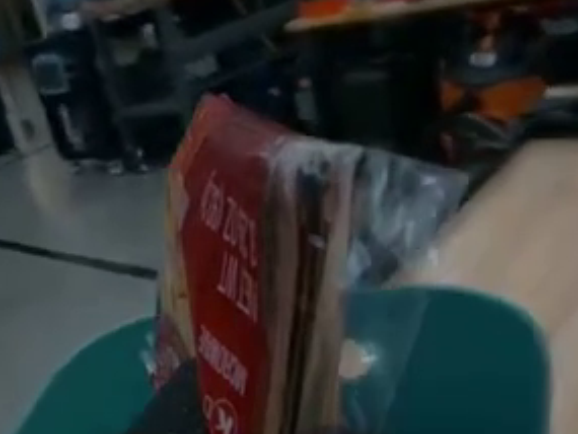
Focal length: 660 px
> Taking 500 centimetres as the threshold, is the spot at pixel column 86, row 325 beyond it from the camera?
nope
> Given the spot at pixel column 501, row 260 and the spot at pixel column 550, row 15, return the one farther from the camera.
the spot at pixel column 550, row 15
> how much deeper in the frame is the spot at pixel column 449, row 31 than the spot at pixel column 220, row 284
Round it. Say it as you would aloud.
two hundred eighty-seven centimetres
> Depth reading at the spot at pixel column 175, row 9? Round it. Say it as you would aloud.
three hundred eighty-eight centimetres
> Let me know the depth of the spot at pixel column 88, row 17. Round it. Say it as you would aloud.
three hundred seventy-four centimetres
